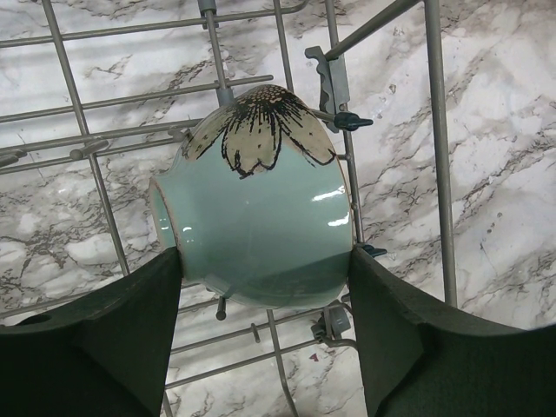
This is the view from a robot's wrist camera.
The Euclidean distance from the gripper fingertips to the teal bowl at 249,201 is 26 mm.
